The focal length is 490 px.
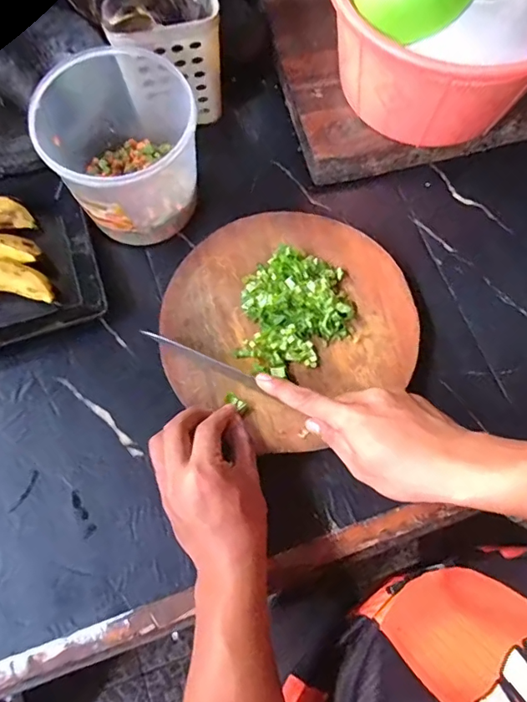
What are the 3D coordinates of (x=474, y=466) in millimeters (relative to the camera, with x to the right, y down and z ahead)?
(154, 84, 360)

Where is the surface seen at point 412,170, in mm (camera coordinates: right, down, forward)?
(176, -213, 586)

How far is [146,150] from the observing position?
1.869 ft

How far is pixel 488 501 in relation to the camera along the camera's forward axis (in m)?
0.357

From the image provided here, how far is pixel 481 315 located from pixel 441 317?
43 millimetres

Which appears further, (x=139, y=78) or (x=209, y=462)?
(x=139, y=78)

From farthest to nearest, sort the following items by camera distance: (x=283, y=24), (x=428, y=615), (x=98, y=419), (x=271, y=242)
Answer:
(x=283, y=24)
(x=271, y=242)
(x=98, y=419)
(x=428, y=615)

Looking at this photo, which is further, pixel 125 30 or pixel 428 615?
pixel 125 30

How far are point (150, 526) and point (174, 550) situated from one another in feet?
0.102

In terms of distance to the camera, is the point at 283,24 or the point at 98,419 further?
the point at 283,24

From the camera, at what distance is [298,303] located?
50.1cm

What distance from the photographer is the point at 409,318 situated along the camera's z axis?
50.9 cm

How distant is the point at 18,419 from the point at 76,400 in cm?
6.0

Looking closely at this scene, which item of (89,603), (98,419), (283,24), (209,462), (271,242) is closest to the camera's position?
(209,462)

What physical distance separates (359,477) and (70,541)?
0.271m

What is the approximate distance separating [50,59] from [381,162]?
409mm

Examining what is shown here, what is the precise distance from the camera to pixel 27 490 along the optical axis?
0.469m

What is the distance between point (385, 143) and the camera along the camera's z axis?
0.558 meters

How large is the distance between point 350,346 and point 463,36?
0.291 m

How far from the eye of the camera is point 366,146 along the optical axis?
557mm

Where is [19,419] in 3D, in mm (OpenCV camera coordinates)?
(-246, 69, 493)

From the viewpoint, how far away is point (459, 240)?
0.558 metres

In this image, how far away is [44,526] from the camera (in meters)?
0.456
